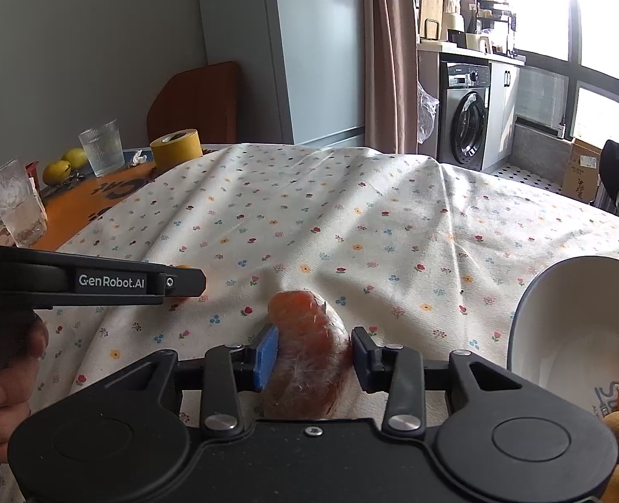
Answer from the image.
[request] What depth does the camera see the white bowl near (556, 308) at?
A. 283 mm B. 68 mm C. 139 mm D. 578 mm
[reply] C
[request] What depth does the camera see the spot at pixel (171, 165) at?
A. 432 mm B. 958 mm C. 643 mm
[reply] A
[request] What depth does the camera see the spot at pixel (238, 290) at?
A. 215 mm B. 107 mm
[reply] A
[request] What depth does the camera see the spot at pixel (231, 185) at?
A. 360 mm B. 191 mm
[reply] A
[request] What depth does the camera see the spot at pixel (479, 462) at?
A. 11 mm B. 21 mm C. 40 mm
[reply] C
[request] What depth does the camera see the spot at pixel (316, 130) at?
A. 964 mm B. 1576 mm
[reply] A
